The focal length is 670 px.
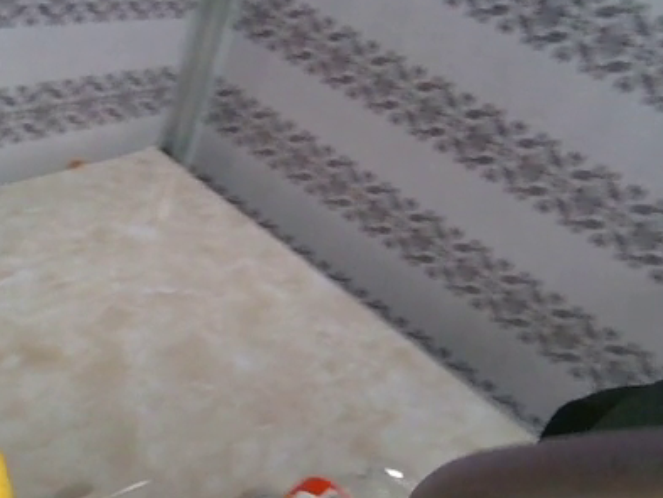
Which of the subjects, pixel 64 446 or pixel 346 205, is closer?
pixel 64 446

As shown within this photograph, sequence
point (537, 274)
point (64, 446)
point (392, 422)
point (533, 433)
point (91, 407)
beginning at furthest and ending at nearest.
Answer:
point (533, 433) → point (537, 274) → point (392, 422) → point (91, 407) → point (64, 446)

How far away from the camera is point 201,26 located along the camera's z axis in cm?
80.6

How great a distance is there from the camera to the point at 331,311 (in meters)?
0.717

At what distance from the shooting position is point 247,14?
79.2 centimetres

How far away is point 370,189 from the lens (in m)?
0.783

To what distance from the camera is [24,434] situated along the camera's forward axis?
0.457 m

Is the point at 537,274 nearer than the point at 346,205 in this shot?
Yes

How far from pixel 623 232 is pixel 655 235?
0.026 m

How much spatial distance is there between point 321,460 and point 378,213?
12.73 inches

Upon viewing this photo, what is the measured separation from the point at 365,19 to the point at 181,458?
487 millimetres

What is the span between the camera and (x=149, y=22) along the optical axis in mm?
743

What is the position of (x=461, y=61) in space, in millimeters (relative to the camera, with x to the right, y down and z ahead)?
(128, -187, 684)

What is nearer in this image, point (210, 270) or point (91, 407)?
point (91, 407)

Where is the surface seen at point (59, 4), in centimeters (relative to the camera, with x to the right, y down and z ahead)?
(-26.9, -24.4, 62.5)

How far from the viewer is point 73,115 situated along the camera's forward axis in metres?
0.725

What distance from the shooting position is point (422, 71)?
70.8 cm

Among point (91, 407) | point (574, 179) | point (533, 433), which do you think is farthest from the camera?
point (533, 433)

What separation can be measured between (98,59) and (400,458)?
20.43 inches

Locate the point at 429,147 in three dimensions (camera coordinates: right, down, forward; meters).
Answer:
(0.102, -0.108, 0.729)

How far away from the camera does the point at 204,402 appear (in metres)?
0.551

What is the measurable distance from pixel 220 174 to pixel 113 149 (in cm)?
14.8

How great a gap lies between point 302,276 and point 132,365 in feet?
0.826
